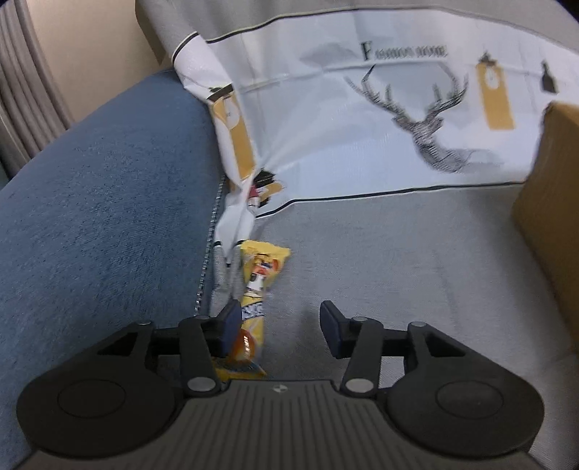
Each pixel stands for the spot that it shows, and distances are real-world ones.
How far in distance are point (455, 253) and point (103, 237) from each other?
0.25 metres

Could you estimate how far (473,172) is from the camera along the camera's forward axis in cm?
25.2

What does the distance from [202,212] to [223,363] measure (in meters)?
0.12

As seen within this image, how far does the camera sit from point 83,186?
11.4 cm

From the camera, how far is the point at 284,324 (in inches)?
7.51

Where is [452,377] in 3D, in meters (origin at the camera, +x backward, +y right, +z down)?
(-0.054, 0.045, 0.036)

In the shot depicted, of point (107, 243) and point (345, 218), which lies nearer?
point (107, 243)

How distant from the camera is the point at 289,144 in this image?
346 millimetres

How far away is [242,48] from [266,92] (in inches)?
2.91

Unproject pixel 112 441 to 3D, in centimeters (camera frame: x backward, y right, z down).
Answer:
(-3.4, -3.4, 4.0)

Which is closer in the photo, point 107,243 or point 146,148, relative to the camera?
point 107,243

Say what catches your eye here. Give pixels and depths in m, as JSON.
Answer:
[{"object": "grey seat cover", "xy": [398, 271], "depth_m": 0.197}, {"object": "yellow snack packet", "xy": [259, 289], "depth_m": 0.197}, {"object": "white deer-print cover", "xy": [362, 109], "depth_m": 0.324}, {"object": "blue armrest", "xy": [101, 203], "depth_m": 0.117}]

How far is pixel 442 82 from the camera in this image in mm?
287

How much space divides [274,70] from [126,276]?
324 millimetres

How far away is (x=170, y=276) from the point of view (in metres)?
0.16

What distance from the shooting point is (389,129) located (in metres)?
0.33

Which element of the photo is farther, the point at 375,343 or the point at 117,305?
the point at 117,305

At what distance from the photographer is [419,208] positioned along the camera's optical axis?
0.769ft
